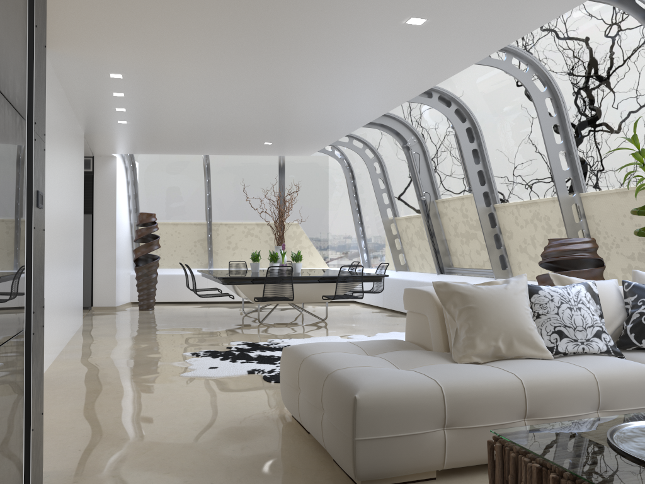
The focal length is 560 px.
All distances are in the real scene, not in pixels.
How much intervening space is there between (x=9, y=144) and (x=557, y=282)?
3300 millimetres

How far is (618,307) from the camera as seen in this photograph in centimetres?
364

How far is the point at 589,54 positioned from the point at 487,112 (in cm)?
182

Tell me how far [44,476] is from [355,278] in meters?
5.66

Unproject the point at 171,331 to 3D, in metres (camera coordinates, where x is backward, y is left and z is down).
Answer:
(-7.73, 2.09, 1.23)

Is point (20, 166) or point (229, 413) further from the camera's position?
point (229, 413)

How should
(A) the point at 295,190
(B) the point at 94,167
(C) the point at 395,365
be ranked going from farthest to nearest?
(A) the point at 295,190 > (B) the point at 94,167 > (C) the point at 395,365

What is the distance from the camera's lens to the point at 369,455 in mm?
2518

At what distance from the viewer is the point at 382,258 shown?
11.7 meters

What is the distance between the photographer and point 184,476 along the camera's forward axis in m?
2.74

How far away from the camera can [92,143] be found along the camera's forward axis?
30.5 ft

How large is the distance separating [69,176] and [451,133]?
5.17m

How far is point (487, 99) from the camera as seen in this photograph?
22.9ft

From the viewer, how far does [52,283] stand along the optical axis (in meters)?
5.53

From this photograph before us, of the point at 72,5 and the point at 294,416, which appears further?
the point at 72,5

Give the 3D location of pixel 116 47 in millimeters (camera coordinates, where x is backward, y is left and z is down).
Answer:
(-4925, 1819, -1713)

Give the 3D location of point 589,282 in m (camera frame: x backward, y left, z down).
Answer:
(-3.63, -1.74, 0.26)

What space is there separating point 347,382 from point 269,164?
933 centimetres

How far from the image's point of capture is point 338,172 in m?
11.9

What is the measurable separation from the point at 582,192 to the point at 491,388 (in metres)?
4.09

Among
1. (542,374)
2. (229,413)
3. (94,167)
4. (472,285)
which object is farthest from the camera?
(94,167)

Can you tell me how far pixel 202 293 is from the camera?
11.7 metres

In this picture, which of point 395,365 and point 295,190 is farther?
point 295,190
